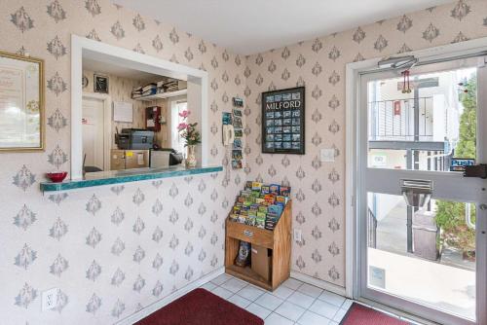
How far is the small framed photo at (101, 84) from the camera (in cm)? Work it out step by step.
Opposite edges: (101, 75), (101, 93)
Actual size ≈ 26.2 cm
Apparent size = 93 - 75 = 18 px
Focal length ≈ 280 px
Depth = focal length · actual size / apparent size = 280 · 26.2 / 18 = 407.6 cm
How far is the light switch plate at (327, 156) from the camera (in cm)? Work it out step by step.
Opposite edges: (319, 155), (334, 155)
Actual size ≈ 13.8 cm
Apparent size = 334 - 319 = 15 px
Depth = focal length · actual size / apparent size = 280 · 13.8 / 15 = 257.6 cm
